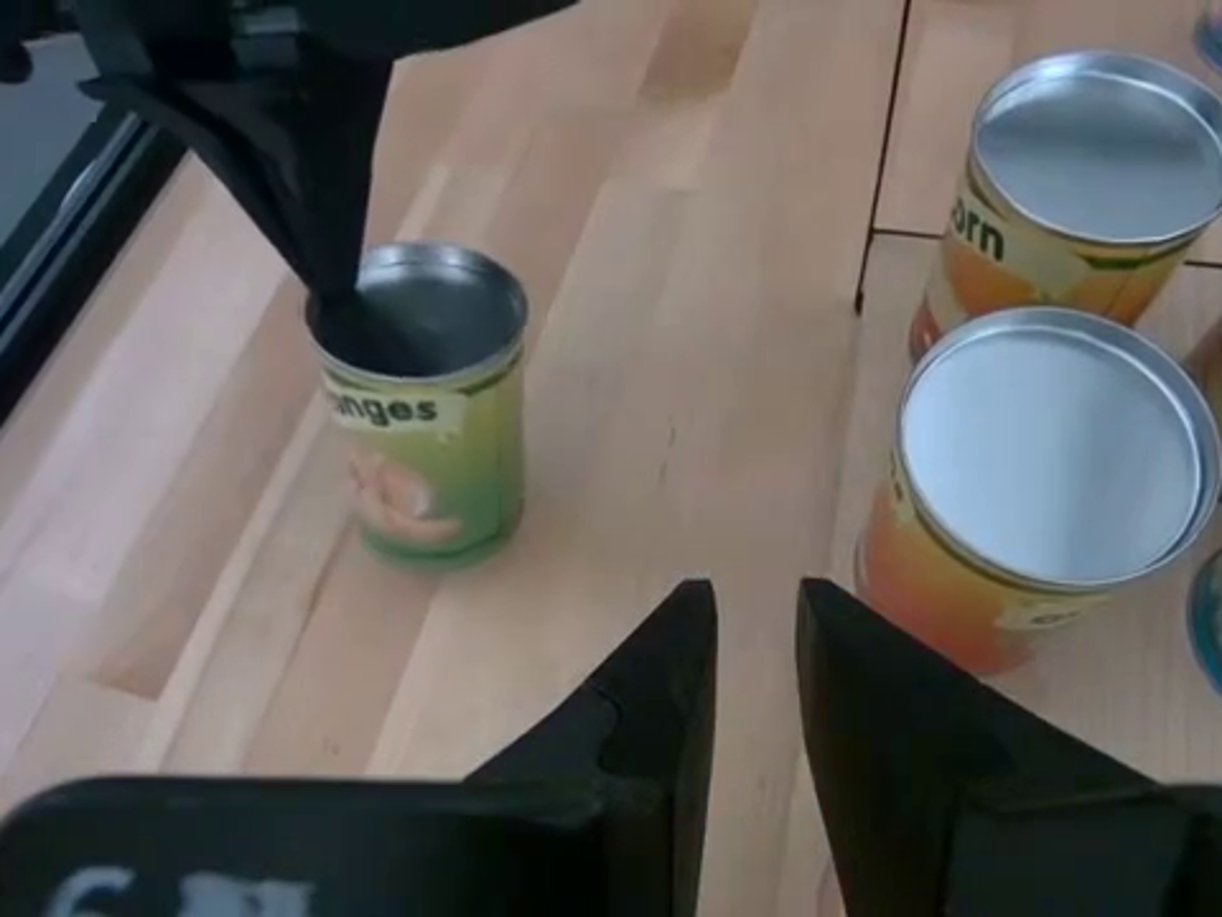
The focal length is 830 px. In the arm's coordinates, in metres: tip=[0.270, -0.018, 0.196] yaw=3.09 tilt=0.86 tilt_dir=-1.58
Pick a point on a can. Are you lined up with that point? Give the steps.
Can: pixel (1042, 500)
Going straight down, the gripper lands at: (733, 807)
Gap right in the picture: about 0.066 m
Gap up in the picture: about 0.042 m
Picture right, in the arm's axes = (cos(yaw), sin(yaw)) = (cos(3.09), sin(3.09)) = (-0.999, 0.052)
Picture up, in the arm's axes = (-sin(yaw), cos(yaw)) = (-0.052, -0.999)
Move = gap right * picture right + gap up * picture up = 0.066 * (-0.999, 0.052) + 0.042 * (-0.052, -0.999) = (-0.068, -0.039) m
Goal = tip + move = (0.270, -0.018) + (-0.068, -0.039) = (0.202, -0.057) m
Length of the move = sqrt((-0.068)^2 + (-0.039)^2) = 0.078 m
Lined up (within 0.02 m)? 0.078 >= 0.02, so no
